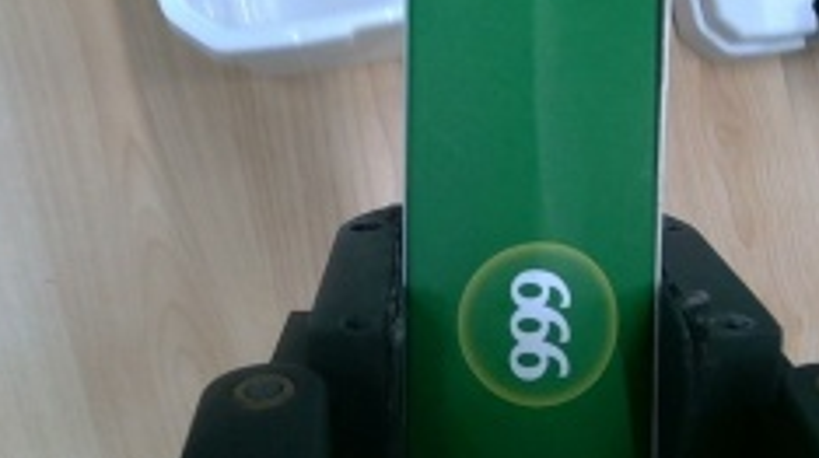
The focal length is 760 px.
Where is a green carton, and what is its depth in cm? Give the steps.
Position in the image: (537, 47)
Edges: (407, 250), (655, 254)
Size in the image = √((655 - 407)² + (254 - 250)²) = 248 px
True size ≈ 2.7 cm
Depth = focal length · true size / size in the image = 760 · 2.7 / 248 = 8.3 cm
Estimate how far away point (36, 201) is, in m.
0.334
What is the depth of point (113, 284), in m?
0.340
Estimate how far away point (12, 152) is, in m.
0.331
